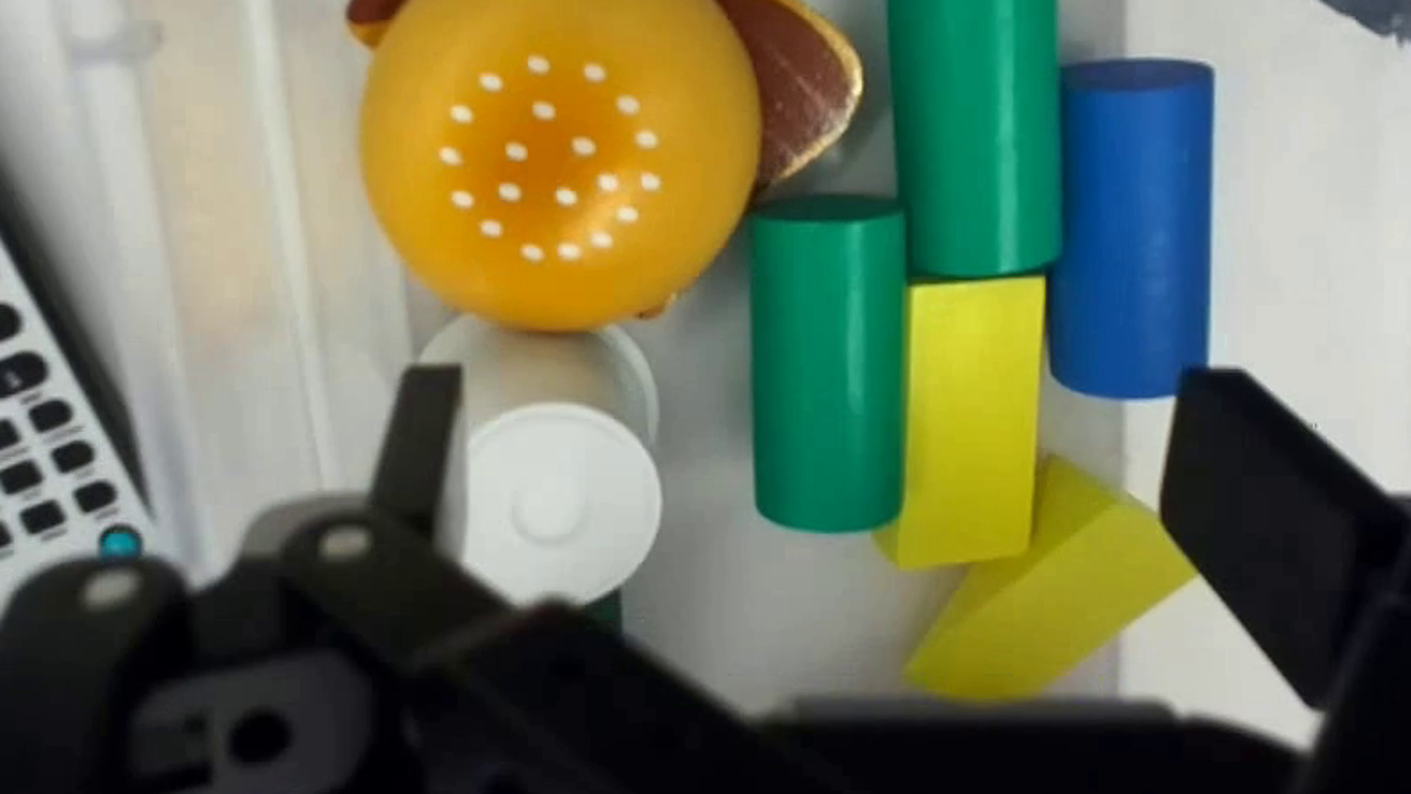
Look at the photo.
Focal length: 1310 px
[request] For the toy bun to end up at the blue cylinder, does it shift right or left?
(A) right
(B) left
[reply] (A)
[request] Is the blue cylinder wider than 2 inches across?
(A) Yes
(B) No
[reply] (B)
